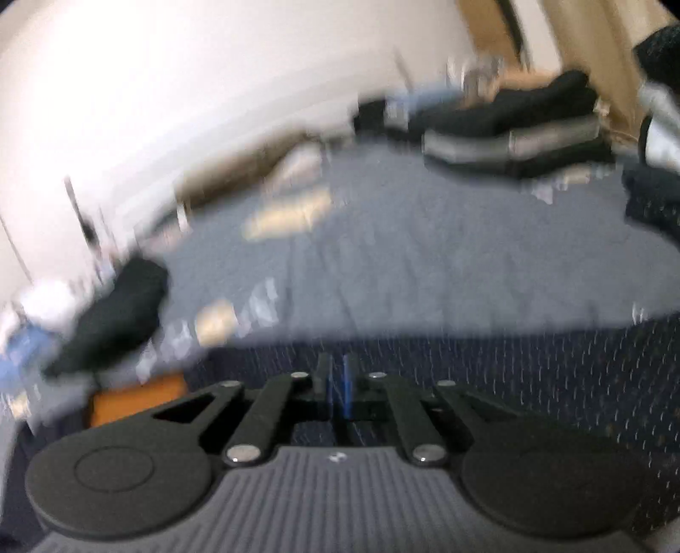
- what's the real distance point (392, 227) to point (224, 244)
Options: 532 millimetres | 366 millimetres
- 366 millimetres
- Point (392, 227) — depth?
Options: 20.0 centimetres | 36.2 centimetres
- 36.2 centimetres
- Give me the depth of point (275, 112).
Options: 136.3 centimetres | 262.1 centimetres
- 136.3 centimetres
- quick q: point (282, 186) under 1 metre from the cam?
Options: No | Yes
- Yes
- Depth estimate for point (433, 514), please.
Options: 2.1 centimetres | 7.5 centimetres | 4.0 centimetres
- 4.0 centimetres
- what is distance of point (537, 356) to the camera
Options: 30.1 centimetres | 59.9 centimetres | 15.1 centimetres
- 15.1 centimetres
